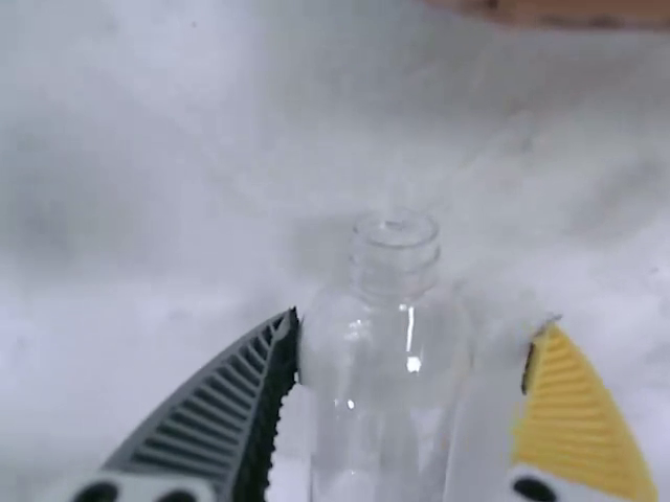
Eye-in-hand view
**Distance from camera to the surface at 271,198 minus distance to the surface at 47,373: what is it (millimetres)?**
-29

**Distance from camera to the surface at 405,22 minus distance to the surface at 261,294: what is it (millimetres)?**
-32

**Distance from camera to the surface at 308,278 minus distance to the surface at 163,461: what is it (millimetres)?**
50

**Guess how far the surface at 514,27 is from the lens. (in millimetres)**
101

